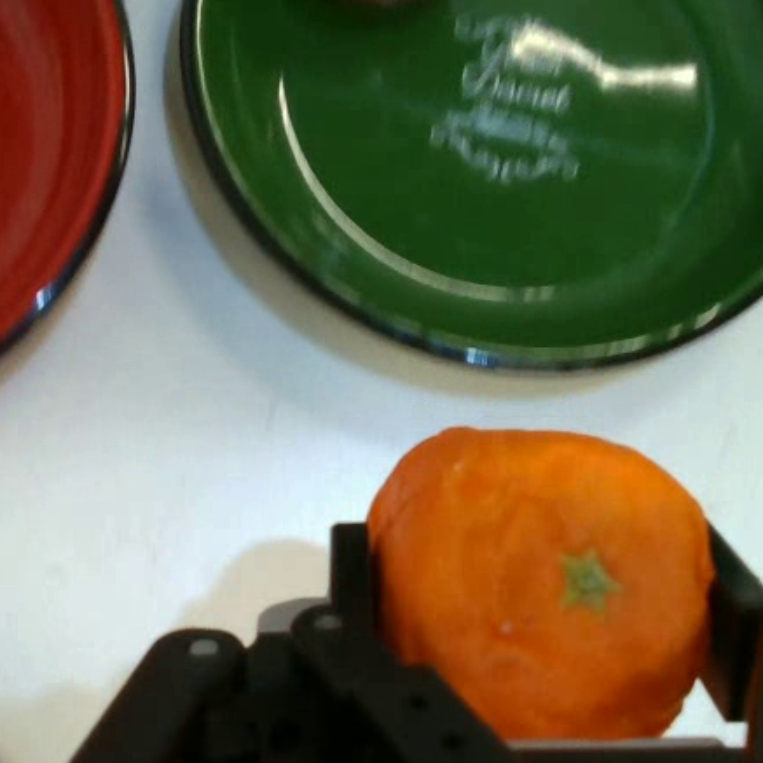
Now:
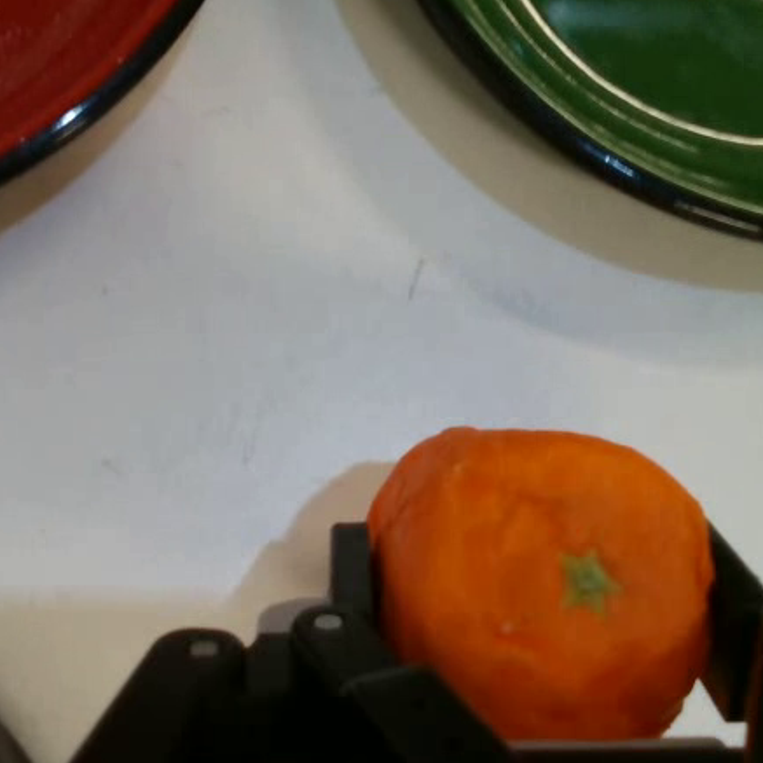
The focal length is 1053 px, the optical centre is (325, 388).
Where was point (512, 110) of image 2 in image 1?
[318, 297]
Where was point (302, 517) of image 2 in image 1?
[198, 598]
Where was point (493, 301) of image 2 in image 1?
[330, 425]
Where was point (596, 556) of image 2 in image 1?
moved
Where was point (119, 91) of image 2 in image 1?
[37, 317]
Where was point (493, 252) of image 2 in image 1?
[328, 389]
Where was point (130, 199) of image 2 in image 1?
[60, 378]
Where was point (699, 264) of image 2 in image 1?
[483, 383]
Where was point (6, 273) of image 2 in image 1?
out of view
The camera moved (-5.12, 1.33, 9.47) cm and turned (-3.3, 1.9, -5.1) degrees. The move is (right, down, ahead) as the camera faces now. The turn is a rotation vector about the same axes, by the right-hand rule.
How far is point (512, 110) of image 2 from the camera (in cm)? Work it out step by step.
Same point in image 1: (318, 297)
Lens distortion: small
Corrected for the turn = (318, 297) rotated by (3.3, -1.9, 5.1) degrees = (294, 234)
Parallax in x = 294 - 512 = -218 px
Pixels from centre = 294 - 325 = -31 px
Depth = (focal length * move right - pixels from centre * move ahead) / parallax = (1053 * (-5.12) - (-31) * 9.47) / (-218) = (-5391.36 - (-293.57)) / (-218) = -5097.79 / (-218) = 23.4 cm
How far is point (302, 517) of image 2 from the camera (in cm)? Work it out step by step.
Same point in image 1: (198, 598)
Lens distortion: small
Corrected for the turn = (198, 598) rotated by (3.3, -1.9, 5.1) degrees = (148, 523)
Parallax in x = 148 - 302 = -154 px
Pixels from centre = 148 - 325 = -177 px
Depth = (focal length * move right - pixels from centre * move ahead) / parallax = (1053 * (-5.12) - (-177) * 9.47) / (-154) = (-5391.36 - (-1676.19)) / (-154) = -3715.17 / (-154) = 24.1 cm
